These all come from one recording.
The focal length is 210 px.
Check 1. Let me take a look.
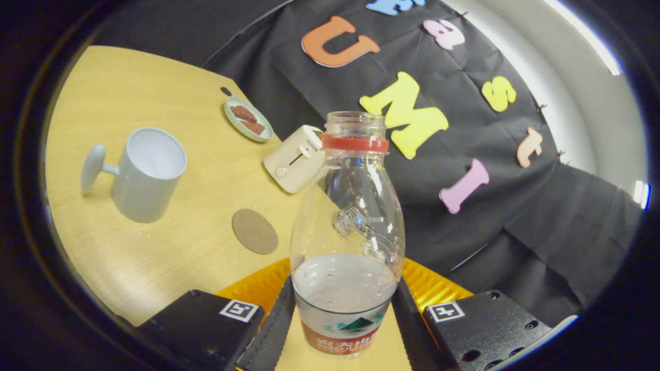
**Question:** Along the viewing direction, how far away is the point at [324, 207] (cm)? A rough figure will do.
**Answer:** about 9 centimeters

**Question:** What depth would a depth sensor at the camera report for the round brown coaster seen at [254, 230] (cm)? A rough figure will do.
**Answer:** about 33 centimeters

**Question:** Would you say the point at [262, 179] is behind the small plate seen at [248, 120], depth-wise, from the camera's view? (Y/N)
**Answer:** N

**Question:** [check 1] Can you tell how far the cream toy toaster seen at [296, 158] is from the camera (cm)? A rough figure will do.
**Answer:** about 46 centimeters

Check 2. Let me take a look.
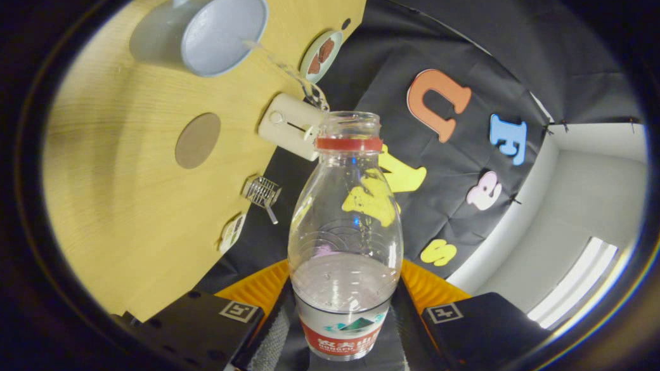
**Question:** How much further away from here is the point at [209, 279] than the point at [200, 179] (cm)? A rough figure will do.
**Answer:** about 56 centimeters

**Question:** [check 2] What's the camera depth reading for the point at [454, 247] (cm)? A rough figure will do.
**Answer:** about 109 centimeters

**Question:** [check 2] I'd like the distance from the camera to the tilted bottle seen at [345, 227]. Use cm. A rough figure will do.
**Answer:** about 9 centimeters

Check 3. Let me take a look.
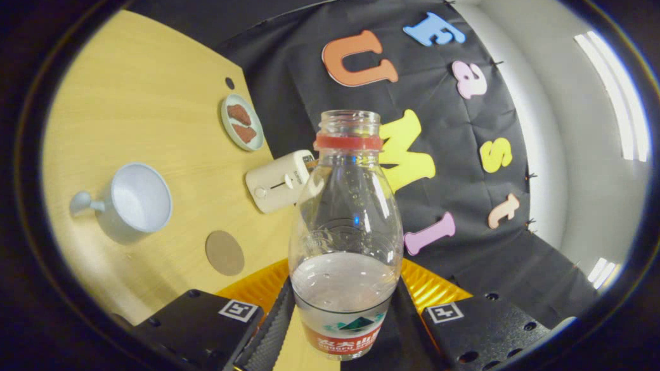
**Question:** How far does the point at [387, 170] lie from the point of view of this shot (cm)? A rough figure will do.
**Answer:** about 84 centimeters

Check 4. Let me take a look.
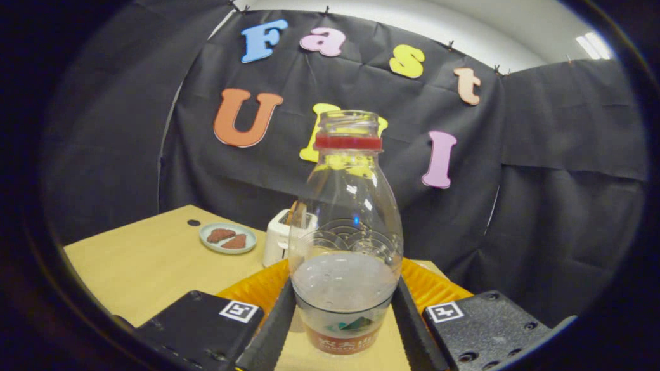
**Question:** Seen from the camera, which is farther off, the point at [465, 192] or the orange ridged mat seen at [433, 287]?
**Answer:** the point at [465, 192]

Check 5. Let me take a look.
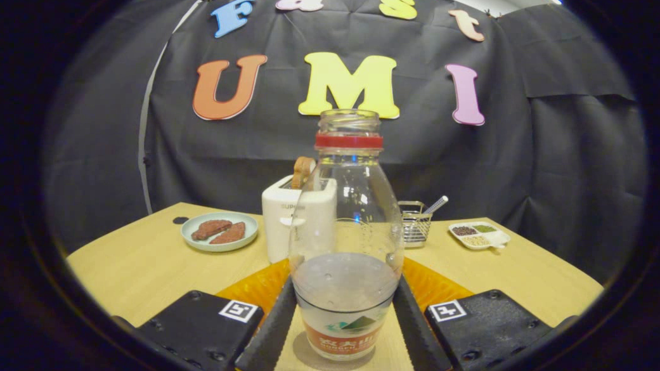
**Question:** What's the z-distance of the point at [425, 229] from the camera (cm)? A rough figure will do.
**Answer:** about 41 centimeters

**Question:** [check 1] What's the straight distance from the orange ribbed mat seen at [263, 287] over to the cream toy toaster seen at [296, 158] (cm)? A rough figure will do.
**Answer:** about 39 centimeters

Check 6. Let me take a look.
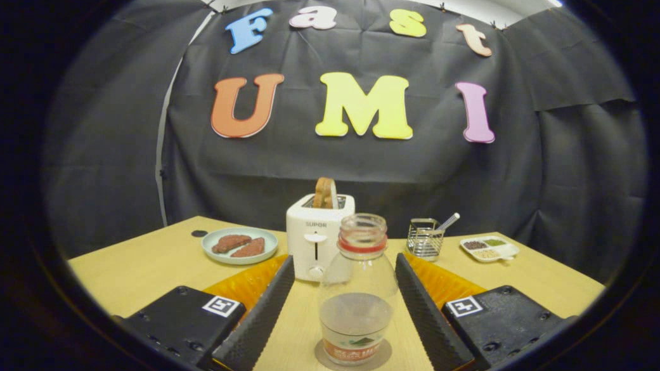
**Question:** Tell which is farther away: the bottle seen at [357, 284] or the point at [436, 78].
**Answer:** the point at [436, 78]

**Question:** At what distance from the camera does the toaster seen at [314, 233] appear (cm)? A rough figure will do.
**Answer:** about 32 centimeters

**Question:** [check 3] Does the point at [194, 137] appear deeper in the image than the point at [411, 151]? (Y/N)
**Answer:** N

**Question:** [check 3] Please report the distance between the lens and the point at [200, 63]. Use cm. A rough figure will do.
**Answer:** about 44 centimeters

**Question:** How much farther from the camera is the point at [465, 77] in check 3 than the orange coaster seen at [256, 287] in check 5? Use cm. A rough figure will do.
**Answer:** 67 centimeters

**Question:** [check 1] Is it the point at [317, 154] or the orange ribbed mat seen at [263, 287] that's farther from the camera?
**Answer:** the point at [317, 154]

